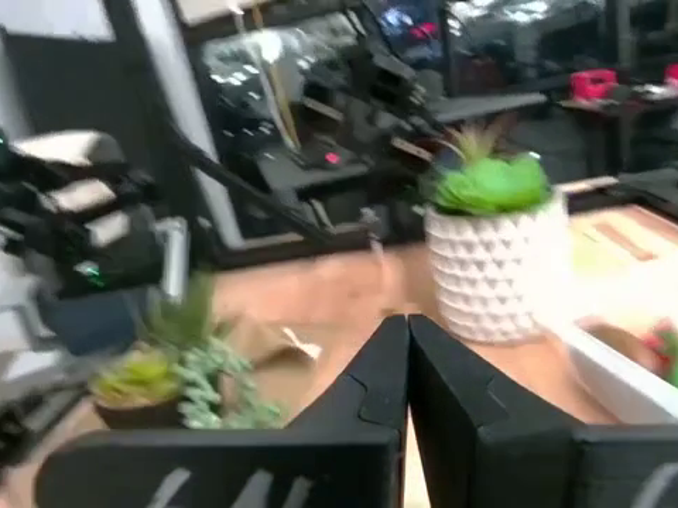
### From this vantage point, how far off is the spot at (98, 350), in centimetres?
146.5 centimetres.

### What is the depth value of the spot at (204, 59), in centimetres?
350.8 centimetres.

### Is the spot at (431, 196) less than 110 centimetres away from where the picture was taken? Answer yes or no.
Yes.

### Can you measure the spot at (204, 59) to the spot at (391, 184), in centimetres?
327.1 centimetres.

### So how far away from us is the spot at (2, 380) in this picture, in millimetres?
2472 millimetres.

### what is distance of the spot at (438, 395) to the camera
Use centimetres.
7.4 centimetres.

